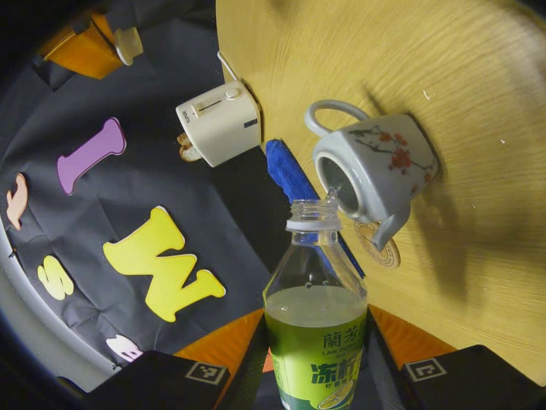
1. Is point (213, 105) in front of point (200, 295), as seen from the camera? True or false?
True.
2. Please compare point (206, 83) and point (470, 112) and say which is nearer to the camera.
Point (470, 112) is nearer the lens.
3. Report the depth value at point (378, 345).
Its depth is about 2.9 in.
